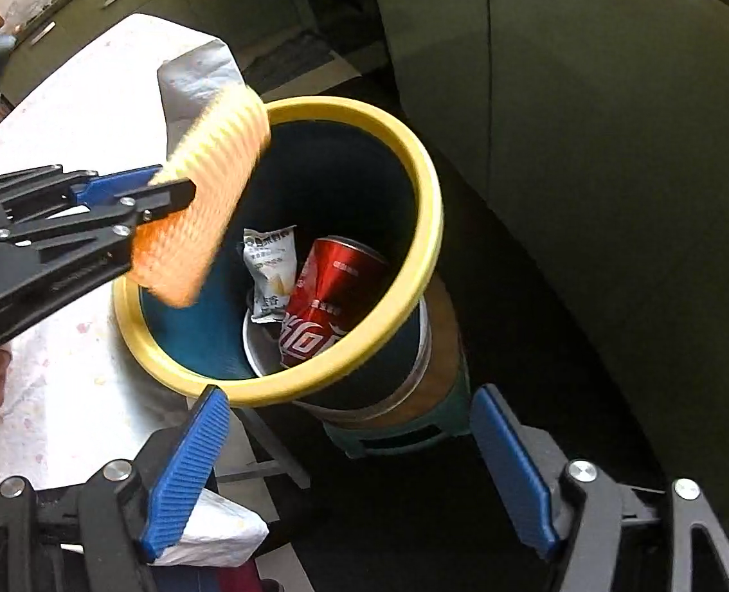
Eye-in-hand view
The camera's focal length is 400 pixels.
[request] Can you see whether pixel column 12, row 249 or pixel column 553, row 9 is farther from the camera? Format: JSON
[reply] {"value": "pixel column 553, row 9"}
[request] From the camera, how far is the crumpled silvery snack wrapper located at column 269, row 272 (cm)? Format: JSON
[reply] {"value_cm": 34.2}
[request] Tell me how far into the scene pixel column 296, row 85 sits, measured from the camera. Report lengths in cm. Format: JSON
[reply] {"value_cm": 131.6}
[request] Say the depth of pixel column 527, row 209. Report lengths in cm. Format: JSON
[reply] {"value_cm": 69.1}
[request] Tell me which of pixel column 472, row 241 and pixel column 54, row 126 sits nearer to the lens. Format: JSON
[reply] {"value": "pixel column 54, row 126"}
